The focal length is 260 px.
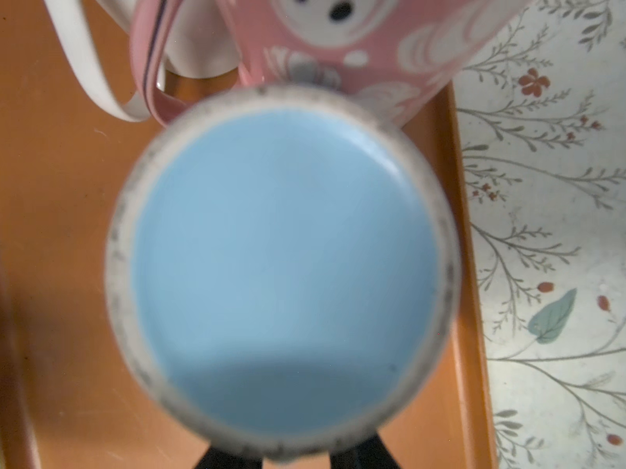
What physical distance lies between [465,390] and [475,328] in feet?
0.120

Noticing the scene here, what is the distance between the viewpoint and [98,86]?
97 millimetres

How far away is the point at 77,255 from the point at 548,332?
0.882 feet

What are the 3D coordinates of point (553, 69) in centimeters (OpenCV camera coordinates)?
(12.7, -8.2, 14.6)

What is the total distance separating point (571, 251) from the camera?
0.152 metres

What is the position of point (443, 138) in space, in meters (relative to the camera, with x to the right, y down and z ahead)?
(0.067, -0.047, 0.140)

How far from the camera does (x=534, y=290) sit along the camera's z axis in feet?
0.501

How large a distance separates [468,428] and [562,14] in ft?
0.699

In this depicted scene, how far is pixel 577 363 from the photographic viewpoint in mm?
155

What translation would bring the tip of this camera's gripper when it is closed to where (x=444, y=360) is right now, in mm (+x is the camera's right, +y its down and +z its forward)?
(79, 16, 56)

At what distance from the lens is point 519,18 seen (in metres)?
0.144

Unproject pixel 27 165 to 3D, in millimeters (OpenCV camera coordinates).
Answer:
(-166, -37, 142)

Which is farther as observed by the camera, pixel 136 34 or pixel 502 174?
pixel 502 174

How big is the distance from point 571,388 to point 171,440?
0.227 metres

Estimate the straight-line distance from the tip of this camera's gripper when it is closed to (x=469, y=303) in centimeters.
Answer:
9.9

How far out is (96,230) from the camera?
144mm

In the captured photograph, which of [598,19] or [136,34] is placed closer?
[136,34]

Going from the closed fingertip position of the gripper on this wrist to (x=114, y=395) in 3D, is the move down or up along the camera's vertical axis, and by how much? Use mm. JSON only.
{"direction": "down", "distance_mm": 41}

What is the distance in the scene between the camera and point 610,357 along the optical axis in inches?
6.10

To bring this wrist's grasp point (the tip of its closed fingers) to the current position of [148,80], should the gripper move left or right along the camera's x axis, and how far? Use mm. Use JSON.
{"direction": "left", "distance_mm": 48}

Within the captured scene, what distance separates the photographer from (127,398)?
15.0 cm

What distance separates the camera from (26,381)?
0.149 metres

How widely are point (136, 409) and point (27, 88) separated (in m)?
0.186

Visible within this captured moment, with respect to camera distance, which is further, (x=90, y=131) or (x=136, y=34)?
(x=90, y=131)

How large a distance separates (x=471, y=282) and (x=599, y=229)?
79 millimetres
